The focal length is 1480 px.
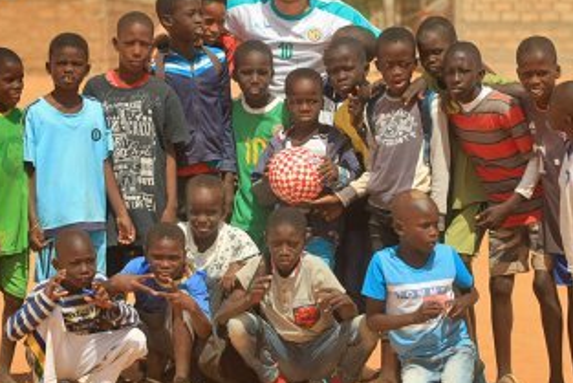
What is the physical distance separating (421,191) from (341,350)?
31.9 inches

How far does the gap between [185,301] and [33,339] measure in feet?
2.43

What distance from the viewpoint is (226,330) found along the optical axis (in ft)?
22.4

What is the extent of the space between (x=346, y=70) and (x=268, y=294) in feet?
3.58

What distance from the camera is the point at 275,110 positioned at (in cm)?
719

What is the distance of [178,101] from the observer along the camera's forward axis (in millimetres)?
7041

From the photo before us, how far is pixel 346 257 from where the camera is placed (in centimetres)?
718

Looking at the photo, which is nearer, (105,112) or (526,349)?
(105,112)

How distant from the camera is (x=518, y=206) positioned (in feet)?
21.8

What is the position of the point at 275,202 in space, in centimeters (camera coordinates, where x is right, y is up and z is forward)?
(-5, -5, 704)

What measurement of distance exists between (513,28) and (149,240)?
22.7m

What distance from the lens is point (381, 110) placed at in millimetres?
6800

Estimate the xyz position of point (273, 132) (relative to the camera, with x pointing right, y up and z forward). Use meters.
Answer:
(-0.06, 0.28, 7.11)

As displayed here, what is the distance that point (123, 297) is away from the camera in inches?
275

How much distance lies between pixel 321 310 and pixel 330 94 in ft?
3.80

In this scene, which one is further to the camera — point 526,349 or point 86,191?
point 526,349

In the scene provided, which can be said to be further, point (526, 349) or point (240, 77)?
point (526, 349)

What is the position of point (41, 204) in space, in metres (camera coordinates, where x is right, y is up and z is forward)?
(-1.14, -0.06, 6.89)

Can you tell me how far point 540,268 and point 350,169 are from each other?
0.99 meters

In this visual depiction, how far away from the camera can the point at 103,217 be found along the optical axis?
6.93 meters

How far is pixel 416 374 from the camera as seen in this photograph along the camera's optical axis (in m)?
6.51
